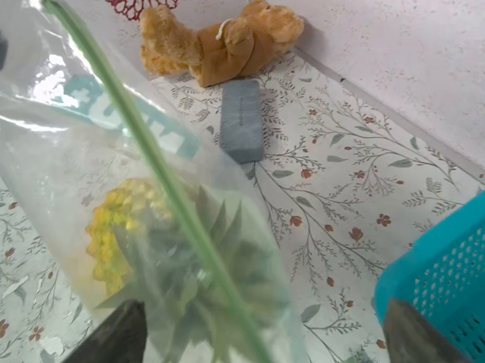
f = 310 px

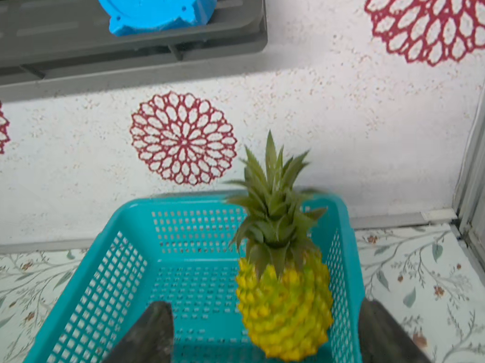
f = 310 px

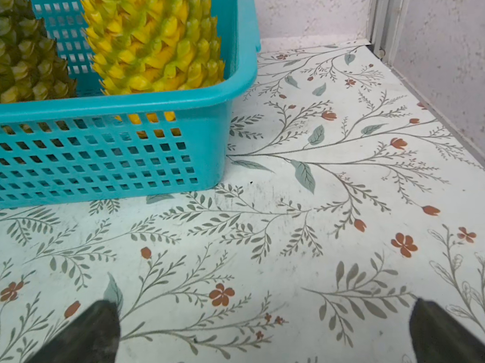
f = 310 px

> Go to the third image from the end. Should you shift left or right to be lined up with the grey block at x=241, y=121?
left
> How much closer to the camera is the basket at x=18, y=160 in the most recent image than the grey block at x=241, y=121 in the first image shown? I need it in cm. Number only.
27.8
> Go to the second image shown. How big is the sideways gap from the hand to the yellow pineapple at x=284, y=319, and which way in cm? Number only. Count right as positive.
+1.7
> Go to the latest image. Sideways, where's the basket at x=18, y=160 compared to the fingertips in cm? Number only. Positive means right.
-17.0
